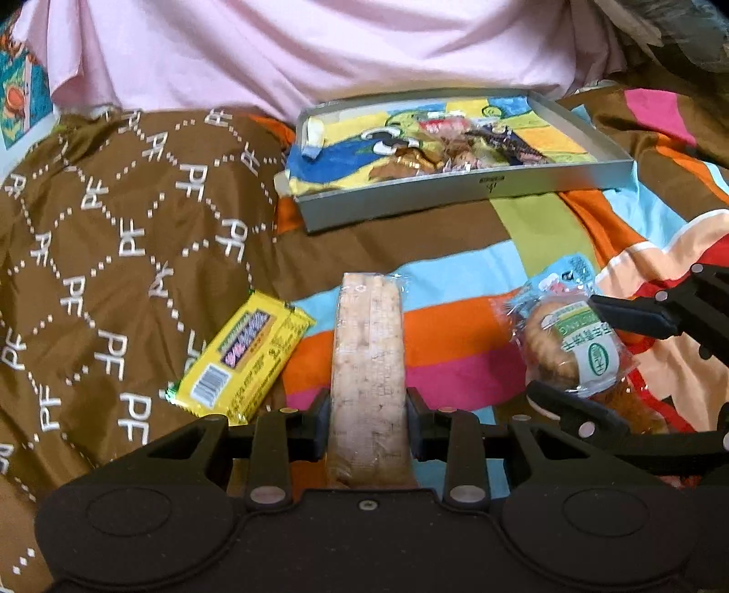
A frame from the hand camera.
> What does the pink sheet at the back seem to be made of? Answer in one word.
Fabric
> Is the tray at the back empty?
No, there are several things lying in the tray.
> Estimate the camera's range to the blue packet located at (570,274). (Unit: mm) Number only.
233
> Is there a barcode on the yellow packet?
Yes, the yellow packet has a barcode on it.
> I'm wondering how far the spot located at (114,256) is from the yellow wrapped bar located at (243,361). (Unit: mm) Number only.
153
